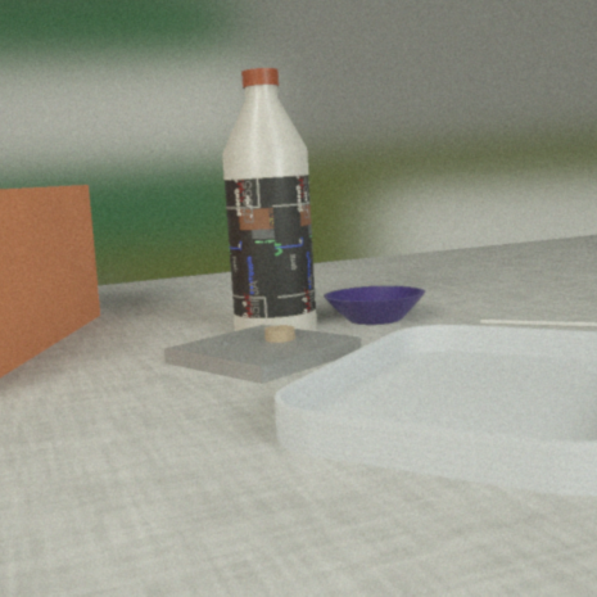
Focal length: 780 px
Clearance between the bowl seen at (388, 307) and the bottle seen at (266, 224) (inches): 0.3 inches
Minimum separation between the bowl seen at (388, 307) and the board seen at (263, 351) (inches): 2.3 inches
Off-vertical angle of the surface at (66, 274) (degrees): 0°
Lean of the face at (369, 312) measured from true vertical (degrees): 43°
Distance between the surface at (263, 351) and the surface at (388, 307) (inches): 5.8 inches
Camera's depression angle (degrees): 9°
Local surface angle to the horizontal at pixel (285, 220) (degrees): 90°
